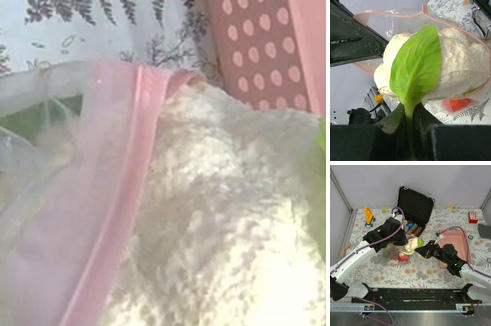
From where this photo was taken, how far away is the zipper at (124, 209)?
Answer: 5.7 inches
How far do you reckon the surface at (48, 289) is from the surface at (165, 104)?
Answer: 2.2 inches
How distant is the zipper at (124, 209) from the surface at (144, 46)?
Answer: 11.3 inches
Can you tell if the surface at (176, 55) is closer to the camera than the surface at (212, 209)? Yes or no?
Answer: No
